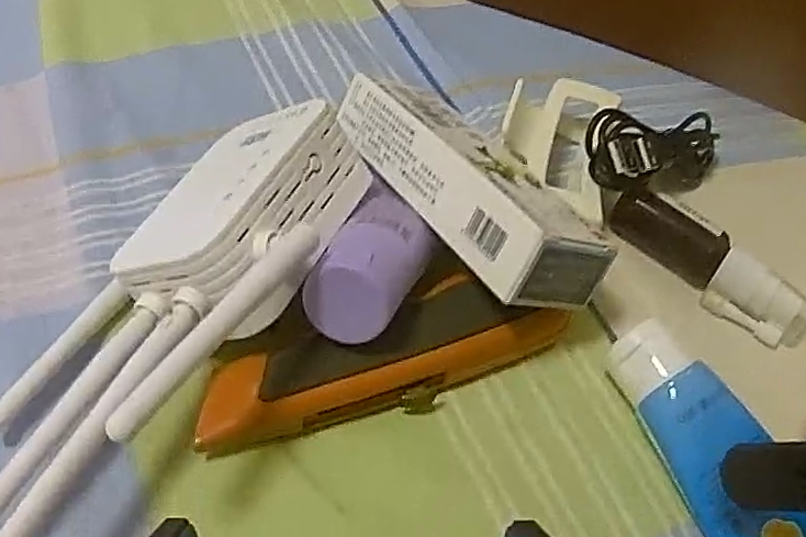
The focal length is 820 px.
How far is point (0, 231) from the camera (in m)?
0.301
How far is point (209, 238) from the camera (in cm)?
23.2
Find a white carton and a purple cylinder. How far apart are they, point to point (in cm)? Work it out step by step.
White carton: at (516, 236), depth ~ 24.4 cm
Purple cylinder: at (382, 246), depth ~ 25.4 cm
Gap in the image plane ~ 4.0 cm
Depth gap = 25.4 - 24.4 = 1.0 cm
Total distance = sqrt(gap in the image plane**2 + depth gap**2) = sqrt(4.0**2 + 1.0**2) = 4.1 cm
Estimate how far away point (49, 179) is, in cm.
31.8
